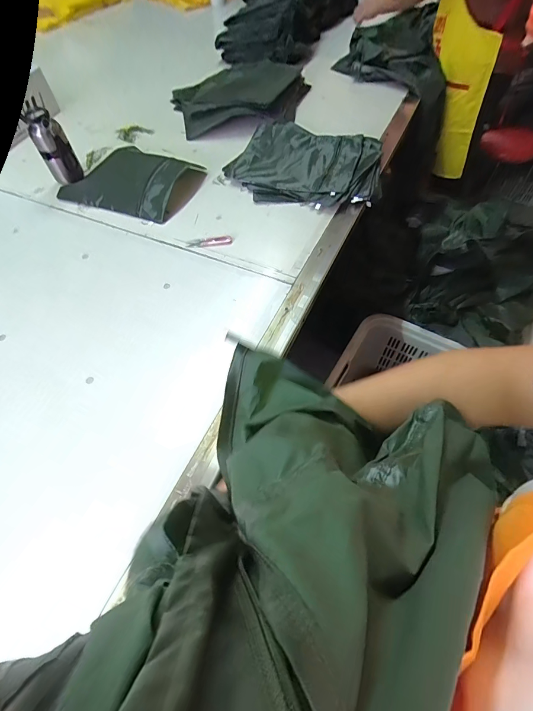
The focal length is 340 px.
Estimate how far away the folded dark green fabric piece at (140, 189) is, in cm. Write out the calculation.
Opposite edges: (56, 196), (206, 171)
Real size ~ 39.1 cm
Size in the image = sqrt((206 - 56)**2 + (196 - 171)**2) = 152 px
Depth = focal length * real size / size in the image = 340 * 39.1 / 152 = 87.5 cm
